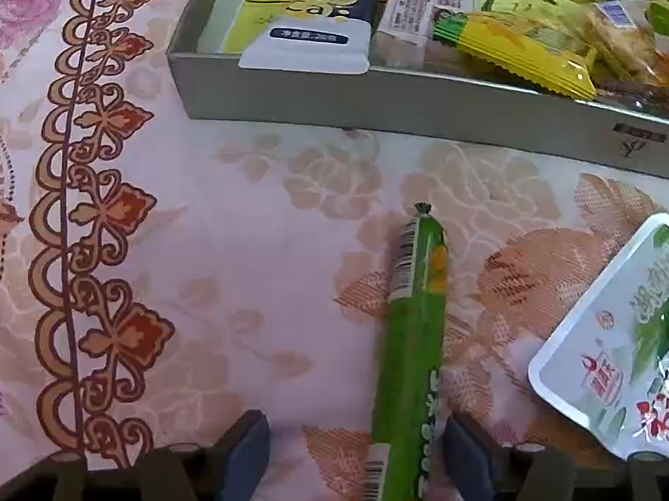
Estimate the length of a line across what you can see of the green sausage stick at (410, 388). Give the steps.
Real size ≈ 1.7 cm
Edge pixels: (377, 384), (436, 392)
Size in pixels = √((436 - 377)² + (392 - 384)²) = 60 px
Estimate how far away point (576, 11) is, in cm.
24.2
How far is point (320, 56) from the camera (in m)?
0.178
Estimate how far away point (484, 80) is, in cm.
18.5
